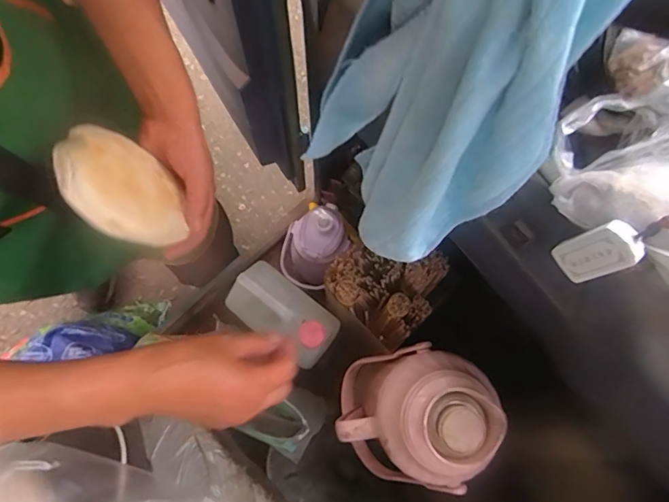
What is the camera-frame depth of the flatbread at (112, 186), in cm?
39.7
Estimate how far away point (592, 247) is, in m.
0.318
